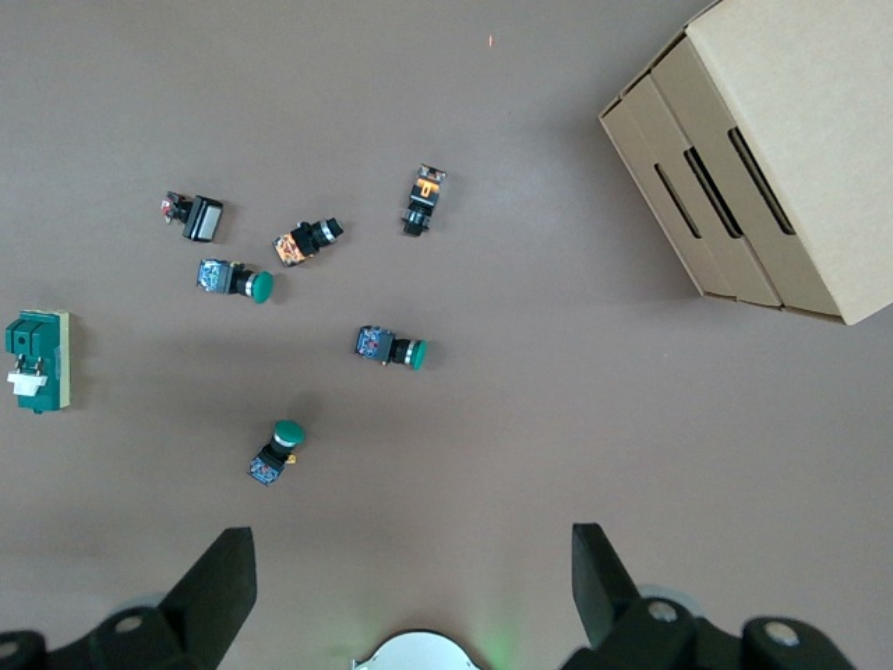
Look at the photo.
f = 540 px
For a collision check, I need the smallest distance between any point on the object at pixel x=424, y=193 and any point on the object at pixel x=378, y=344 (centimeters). 11.1
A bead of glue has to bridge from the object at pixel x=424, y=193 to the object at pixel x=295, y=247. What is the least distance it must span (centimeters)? 7.0
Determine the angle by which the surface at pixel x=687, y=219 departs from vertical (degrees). 1
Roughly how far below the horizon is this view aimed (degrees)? 81
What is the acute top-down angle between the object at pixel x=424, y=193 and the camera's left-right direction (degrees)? 68
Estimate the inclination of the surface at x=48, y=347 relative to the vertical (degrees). 13
